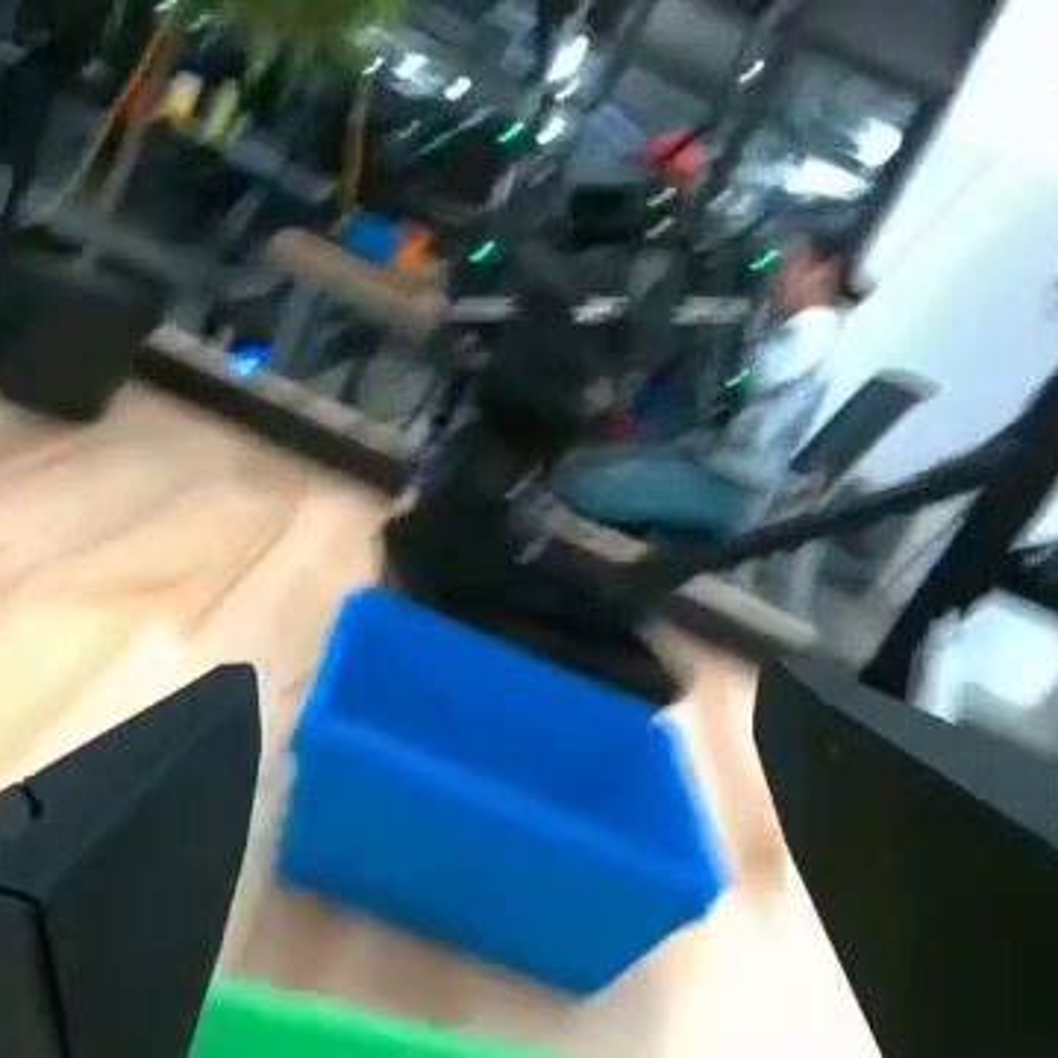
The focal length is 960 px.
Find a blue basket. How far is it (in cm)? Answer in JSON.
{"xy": [501, 824], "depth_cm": 29.9}
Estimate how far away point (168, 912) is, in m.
0.08
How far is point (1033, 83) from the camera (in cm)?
431.1
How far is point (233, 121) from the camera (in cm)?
412.1
